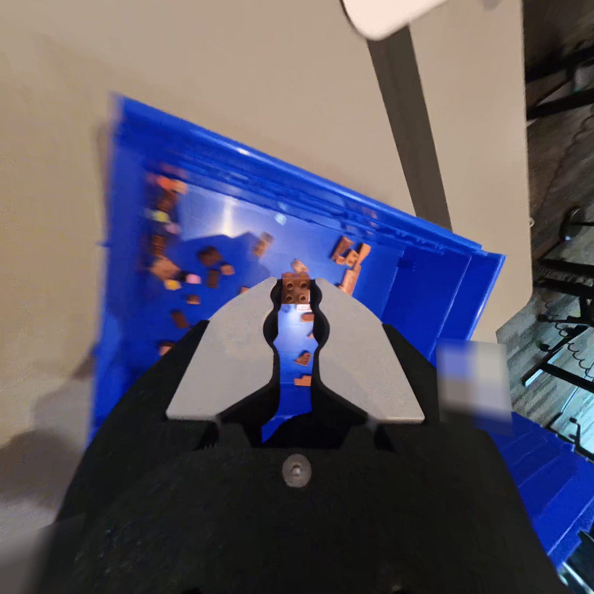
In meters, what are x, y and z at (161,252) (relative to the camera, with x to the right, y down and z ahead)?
(-0.111, -0.036, 0.205)

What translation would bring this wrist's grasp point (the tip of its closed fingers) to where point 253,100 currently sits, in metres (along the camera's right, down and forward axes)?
(-0.034, -0.149, 0.055)

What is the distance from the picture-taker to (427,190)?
28.9 centimetres

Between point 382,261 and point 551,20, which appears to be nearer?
point 382,261

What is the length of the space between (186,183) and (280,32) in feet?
0.449

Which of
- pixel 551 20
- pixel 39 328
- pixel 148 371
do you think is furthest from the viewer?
pixel 551 20

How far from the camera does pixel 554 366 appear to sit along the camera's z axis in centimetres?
235.0

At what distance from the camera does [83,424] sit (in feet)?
0.748

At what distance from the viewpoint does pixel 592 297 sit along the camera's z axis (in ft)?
5.385

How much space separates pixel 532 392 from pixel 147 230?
356.0 cm

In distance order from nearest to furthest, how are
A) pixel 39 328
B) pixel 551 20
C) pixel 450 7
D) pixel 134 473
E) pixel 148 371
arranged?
pixel 134 473 < pixel 148 371 < pixel 39 328 < pixel 450 7 < pixel 551 20

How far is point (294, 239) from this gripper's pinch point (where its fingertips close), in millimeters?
112

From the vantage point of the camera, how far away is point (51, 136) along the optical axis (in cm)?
16.4

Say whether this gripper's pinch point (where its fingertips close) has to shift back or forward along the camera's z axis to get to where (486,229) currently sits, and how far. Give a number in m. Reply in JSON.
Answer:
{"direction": "forward", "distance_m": 0.202}

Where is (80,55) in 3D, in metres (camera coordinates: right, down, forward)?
(-0.137, -0.153, 0.158)

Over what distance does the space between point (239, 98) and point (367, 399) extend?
23.3cm

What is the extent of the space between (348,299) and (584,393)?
15.680 feet

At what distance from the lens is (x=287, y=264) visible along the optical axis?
251 mm

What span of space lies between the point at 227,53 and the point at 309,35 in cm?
7.0

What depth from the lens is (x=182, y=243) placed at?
0.210m

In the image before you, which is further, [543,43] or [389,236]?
[543,43]

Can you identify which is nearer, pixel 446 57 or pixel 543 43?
pixel 446 57

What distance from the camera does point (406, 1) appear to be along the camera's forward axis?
0.702 feet

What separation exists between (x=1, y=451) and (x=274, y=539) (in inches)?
12.25

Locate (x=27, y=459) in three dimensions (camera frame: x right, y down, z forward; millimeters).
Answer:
(-237, 143, 219)

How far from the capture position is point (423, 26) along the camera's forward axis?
23.0 centimetres

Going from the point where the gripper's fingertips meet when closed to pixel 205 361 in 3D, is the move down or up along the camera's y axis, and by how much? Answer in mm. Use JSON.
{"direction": "down", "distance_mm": 29}
